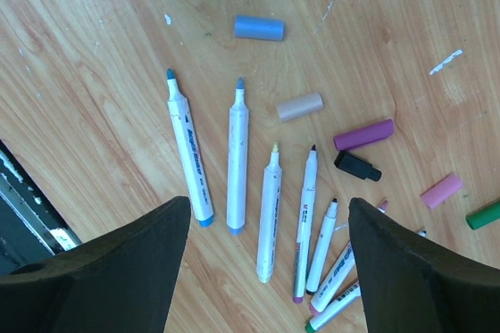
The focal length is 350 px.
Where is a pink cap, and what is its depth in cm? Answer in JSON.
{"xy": [442, 192], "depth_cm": 26.2}
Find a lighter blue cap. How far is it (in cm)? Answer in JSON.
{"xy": [260, 28], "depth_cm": 21.2}
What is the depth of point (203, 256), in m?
0.271
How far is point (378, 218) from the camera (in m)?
0.117
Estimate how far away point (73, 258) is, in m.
0.083
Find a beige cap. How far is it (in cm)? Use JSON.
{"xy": [299, 106], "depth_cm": 23.1}
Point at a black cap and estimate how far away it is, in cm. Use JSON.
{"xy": [357, 165], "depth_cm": 24.5}
